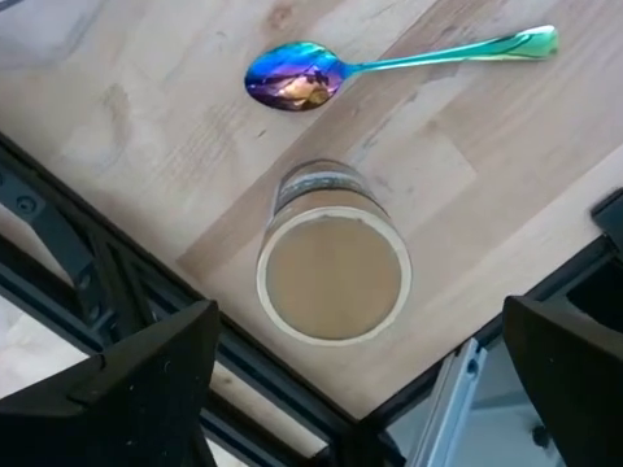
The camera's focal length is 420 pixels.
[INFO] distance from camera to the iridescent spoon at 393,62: 22.7 centimeters
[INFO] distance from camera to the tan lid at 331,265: 15.4 centimeters
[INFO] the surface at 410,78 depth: 23.5 centimeters
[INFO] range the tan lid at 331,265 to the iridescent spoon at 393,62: 13.2 centimeters
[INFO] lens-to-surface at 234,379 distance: 30.3 centimeters
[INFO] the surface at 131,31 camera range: 22.6 centimeters
